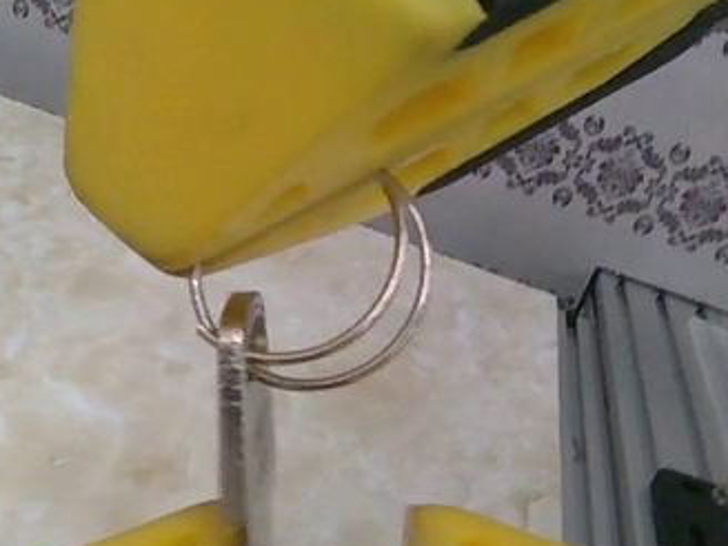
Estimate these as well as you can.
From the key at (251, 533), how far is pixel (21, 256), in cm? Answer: I'd say 40.5 cm.
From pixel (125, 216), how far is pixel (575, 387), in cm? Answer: I'd say 47.4 cm.
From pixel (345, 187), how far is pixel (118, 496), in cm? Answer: I'd say 28.7 cm.
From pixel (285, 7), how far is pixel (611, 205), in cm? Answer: I'd say 58.0 cm.
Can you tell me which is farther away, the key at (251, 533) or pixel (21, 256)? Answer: Pixel (21, 256) is the more distant one.
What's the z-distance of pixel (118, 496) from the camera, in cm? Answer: Depth: 33.6 cm.
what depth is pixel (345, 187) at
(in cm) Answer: Roughly 8.1 cm from the viewpoint.
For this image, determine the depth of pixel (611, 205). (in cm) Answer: Looks like 61.3 cm.
